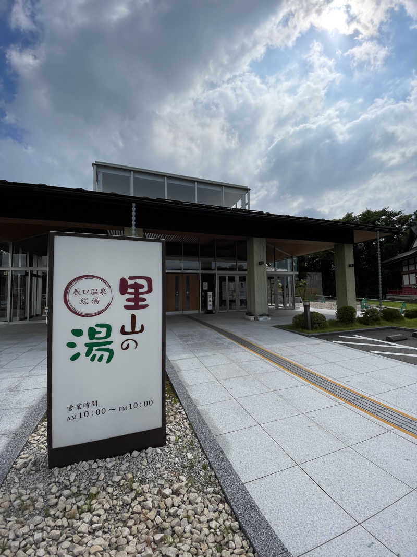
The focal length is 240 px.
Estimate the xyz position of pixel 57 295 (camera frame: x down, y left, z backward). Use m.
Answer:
(0.17, 1.54, -2.39)

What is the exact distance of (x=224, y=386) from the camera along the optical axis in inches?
169

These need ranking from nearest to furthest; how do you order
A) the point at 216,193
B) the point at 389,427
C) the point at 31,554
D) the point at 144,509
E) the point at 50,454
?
the point at 31,554, the point at 144,509, the point at 50,454, the point at 389,427, the point at 216,193

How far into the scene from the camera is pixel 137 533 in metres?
1.79

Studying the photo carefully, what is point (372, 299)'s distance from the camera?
25.9m

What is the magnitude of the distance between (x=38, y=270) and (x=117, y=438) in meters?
13.0

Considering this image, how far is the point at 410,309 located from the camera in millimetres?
11406

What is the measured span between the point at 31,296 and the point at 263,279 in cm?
1257

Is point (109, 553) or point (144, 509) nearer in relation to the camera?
point (109, 553)

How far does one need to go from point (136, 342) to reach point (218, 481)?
1.57 m

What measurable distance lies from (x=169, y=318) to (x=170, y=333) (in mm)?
4197

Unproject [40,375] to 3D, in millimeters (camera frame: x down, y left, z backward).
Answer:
(2000, 3457, -4855)

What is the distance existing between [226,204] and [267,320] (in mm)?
9237

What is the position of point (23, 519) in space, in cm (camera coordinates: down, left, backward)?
(192, 147, -188)

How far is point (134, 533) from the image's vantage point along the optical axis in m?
1.79

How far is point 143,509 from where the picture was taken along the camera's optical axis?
198cm

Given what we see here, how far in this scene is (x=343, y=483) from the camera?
7.18ft

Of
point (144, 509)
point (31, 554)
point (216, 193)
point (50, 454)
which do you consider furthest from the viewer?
point (216, 193)

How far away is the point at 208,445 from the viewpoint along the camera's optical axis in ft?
8.91

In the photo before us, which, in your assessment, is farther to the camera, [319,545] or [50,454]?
[50,454]

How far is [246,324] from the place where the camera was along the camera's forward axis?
10406mm

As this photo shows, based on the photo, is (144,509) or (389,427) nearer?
(144,509)

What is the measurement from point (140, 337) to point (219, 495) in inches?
65.0
